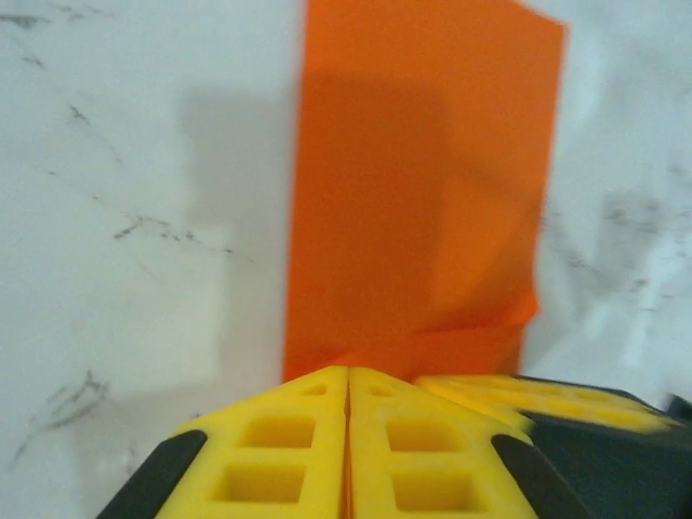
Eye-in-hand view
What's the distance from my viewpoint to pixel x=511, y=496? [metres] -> Approx. 0.051 metres
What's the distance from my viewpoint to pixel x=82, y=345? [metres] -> Approx. 0.084 metres
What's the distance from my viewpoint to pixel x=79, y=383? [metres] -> Approx. 0.085 metres
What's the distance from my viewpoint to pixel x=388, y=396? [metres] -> Approx. 0.078 metres
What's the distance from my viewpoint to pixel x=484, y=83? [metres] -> Approx. 0.127 metres
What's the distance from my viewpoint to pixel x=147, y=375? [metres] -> Approx. 0.092 metres
